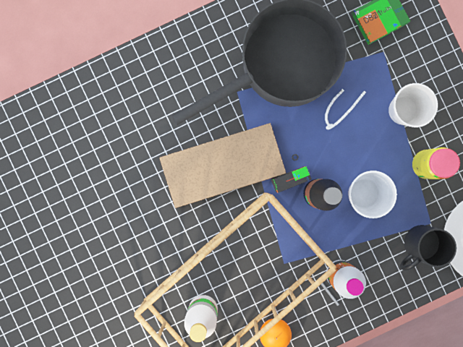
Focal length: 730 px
- Camera distance of the cup at pixel (x=414, y=105)? (Unit: metres) No need to be exact. Digits only.
= 1.5
- If I'm looking through this camera, how far away is the bottle at pixel (x=201, y=317)? (Unit: metres) No need to be exact. Digits only.
= 1.3
- Measure the box at pixel (x=222, y=165) to the cup at pixel (x=414, y=105), straight line. (Unit: metres) No need to be exact. Digits only.
= 0.4
- If you measured straight from pixel (x=372, y=202) to the bottle at pixel (x=201, y=317) with a ruler, what would you get? (Unit: metres) No need to be exact. Digits only.
= 0.4
- Distance from pixel (x=254, y=167) to pixel (x=72, y=324)? (Unit: metres) No need to be exact. Digits only.
= 0.5
